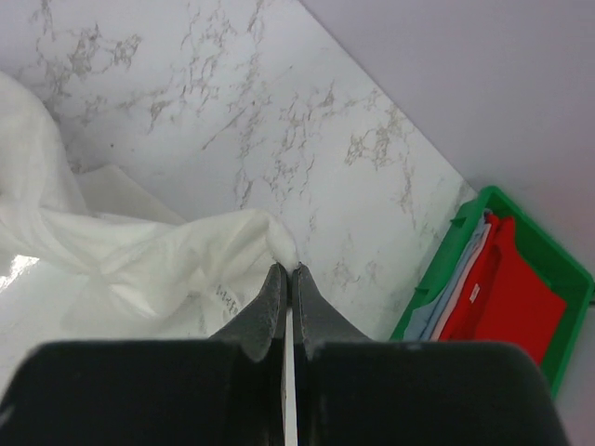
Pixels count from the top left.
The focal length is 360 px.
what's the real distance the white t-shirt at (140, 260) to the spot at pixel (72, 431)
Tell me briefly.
Looks like 204 millimetres.

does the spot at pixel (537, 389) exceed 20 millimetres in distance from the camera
Yes

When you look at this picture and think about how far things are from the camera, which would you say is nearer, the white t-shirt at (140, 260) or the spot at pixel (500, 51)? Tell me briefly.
The white t-shirt at (140, 260) is closest.

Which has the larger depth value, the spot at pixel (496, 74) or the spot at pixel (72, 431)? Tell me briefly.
The spot at pixel (496, 74), it's more distant.

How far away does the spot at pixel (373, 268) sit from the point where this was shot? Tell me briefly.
It's 509 millimetres away.

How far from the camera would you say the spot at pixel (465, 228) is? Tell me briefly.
It's roughly 496 millimetres from the lens.

